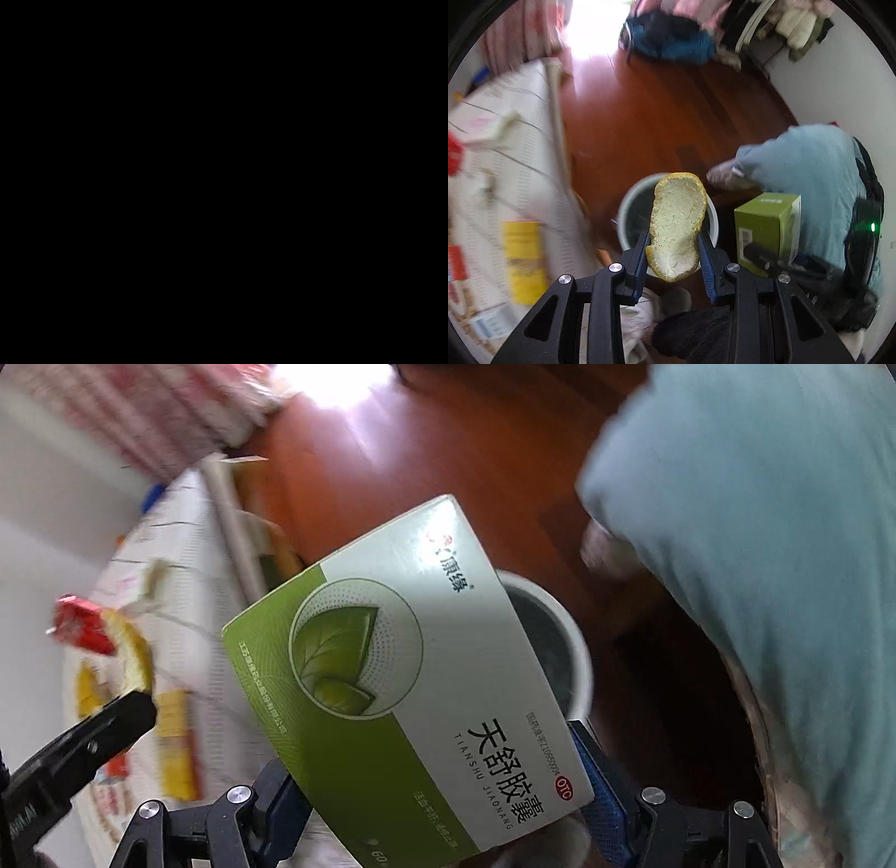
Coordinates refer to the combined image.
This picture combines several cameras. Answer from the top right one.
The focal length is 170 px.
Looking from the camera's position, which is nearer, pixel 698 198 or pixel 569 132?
pixel 698 198

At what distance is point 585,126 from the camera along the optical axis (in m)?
0.65

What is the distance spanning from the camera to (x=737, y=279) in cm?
7.0

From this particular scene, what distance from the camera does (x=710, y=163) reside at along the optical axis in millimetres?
837

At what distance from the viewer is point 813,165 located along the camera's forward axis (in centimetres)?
25.7

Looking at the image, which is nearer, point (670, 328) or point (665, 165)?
point (670, 328)

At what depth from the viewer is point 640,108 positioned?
769 millimetres

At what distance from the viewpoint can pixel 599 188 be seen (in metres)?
0.62

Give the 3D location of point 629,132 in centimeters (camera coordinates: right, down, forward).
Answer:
(-19.9, -25.7, 71.6)

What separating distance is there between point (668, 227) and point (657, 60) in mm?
1210

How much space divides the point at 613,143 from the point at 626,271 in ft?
2.24

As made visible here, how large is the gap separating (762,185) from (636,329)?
357 millimetres

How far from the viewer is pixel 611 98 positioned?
726 millimetres

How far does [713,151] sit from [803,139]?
59.3 cm

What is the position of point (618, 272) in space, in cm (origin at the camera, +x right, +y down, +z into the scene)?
(-2.7, 4.1, 7.5)

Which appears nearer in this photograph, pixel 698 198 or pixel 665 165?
pixel 698 198

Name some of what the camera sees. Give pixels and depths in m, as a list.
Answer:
- wooden floor [661,117]: 0.799 m
- table [532,146]: 0.170 m
- blue-clad leg [809,179]: 0.256 m
- white bin [711,221]: 0.443 m

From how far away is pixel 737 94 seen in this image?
1.12 meters
